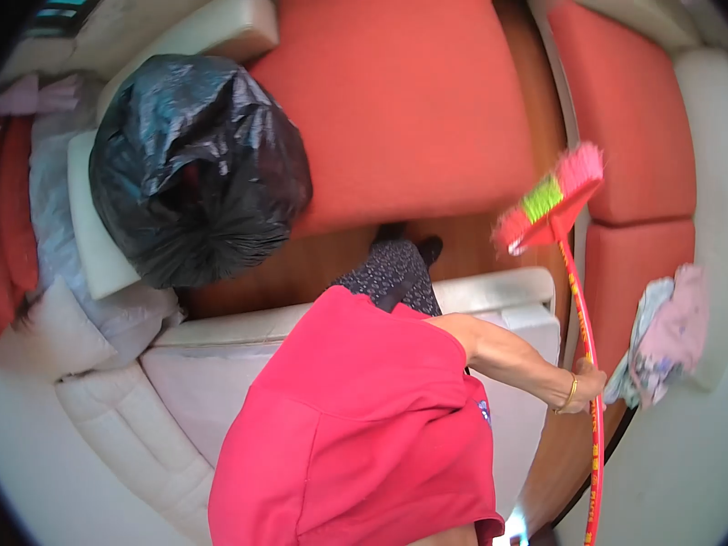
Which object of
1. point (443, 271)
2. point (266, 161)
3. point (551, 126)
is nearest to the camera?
point (266, 161)

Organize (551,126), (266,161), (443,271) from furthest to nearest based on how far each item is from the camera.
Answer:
(443,271) → (551,126) → (266,161)

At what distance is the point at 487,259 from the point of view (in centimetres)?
114.0

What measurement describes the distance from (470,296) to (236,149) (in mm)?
808

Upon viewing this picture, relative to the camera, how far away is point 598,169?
0.418 metres

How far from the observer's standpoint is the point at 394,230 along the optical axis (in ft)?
3.927

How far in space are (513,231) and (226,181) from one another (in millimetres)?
688

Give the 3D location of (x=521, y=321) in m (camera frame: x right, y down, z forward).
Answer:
(0.471, 0.145, 0.747)

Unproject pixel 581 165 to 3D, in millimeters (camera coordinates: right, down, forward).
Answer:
(470, -241, 446)

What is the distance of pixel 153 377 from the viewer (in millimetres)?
1107

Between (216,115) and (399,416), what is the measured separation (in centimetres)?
62.7

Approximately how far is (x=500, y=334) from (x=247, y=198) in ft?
1.763

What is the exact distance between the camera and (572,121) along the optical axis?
2.297 feet

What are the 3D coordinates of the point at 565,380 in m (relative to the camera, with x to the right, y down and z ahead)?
(0.267, 0.143, 0.284)

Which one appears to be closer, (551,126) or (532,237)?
(532,237)

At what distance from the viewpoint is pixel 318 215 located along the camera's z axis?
809 millimetres

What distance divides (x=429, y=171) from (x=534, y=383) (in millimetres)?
565

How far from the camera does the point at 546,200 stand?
1.794 feet

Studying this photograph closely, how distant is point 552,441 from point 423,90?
192.8cm

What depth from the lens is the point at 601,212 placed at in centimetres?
66.7

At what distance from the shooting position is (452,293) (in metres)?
0.945
